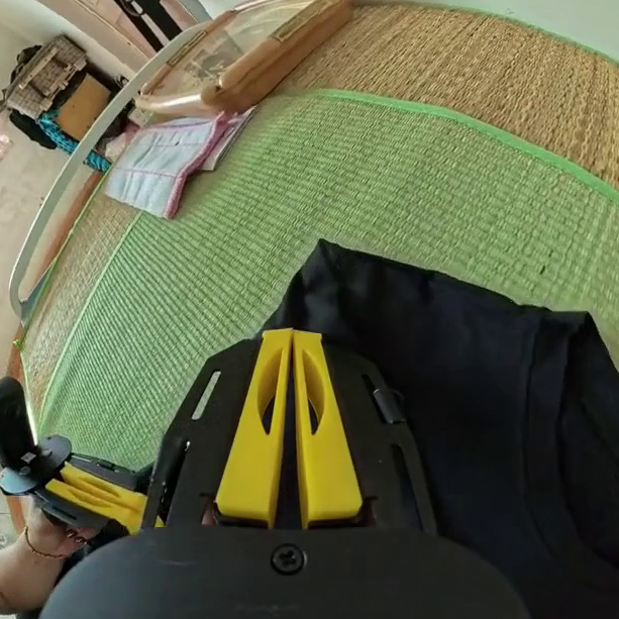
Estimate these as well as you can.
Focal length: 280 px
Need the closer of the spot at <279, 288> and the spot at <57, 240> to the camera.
Of the spot at <279, 288> and the spot at <57, 240>, the camera is closer to the spot at <279, 288>.
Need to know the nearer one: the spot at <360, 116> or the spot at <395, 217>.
Depth-wise, of the spot at <360, 116> and the spot at <395, 217>, the nearer is the spot at <395, 217>.
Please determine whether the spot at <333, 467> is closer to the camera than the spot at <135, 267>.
Yep
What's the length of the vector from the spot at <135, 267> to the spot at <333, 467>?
The spot at <135, 267> and the spot at <333, 467> are 44.1 centimetres apart.
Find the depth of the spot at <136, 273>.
In this image, the depth of the spot at <136, 273> is roughly 38.4 centimetres.
